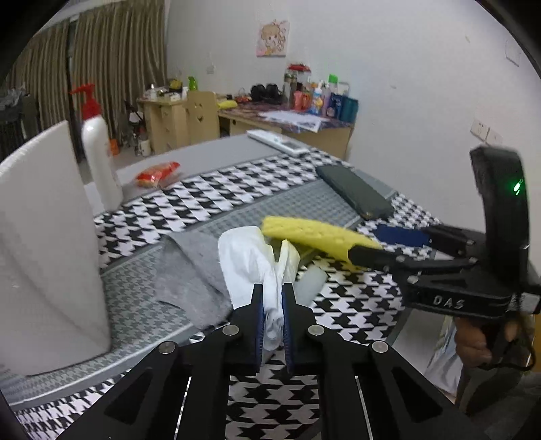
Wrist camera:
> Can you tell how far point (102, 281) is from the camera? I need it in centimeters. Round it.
17 centimeters.
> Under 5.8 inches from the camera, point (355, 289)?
Nope.
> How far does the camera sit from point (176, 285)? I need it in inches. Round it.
7 inches.
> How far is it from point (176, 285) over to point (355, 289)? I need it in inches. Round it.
7 inches.
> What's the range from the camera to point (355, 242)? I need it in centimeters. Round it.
18 centimeters.
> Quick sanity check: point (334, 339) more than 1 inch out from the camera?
Yep.
